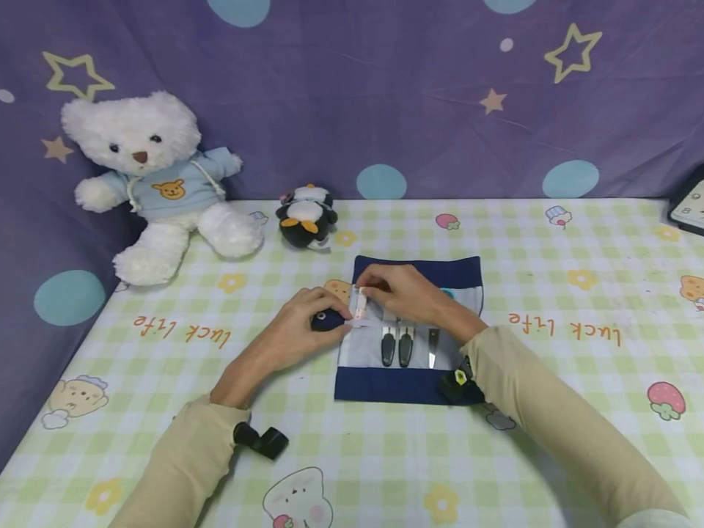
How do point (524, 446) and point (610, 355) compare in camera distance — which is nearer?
point (524, 446)

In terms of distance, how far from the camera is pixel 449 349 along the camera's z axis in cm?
42.6

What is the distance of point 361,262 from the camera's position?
0.513 m

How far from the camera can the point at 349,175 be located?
58.3 centimetres

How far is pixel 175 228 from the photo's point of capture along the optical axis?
57.8 centimetres

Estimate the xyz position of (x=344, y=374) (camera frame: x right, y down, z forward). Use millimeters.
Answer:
(-8, 144, 417)

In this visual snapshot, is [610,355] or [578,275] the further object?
[578,275]

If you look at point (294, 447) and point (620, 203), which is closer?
point (294, 447)

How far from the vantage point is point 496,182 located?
0.556m

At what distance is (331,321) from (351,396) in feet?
0.345

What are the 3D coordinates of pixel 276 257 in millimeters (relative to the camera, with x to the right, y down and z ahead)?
(-114, -11, 562)

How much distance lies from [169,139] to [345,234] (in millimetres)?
273

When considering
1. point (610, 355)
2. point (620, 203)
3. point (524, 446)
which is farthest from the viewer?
point (620, 203)

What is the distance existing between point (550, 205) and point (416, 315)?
0.353 meters

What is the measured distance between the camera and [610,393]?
36.9 centimetres

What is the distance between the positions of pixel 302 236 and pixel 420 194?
21.8 cm

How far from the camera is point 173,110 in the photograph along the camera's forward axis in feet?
1.652

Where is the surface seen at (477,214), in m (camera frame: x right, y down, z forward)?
(0.210, -0.093, 0.563)

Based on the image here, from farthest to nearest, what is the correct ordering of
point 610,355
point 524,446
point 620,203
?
point 620,203, point 610,355, point 524,446

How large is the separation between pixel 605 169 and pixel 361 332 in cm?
46.7

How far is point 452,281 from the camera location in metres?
0.480

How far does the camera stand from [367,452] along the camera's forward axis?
0.375 m

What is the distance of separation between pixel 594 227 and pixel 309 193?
45.7 cm
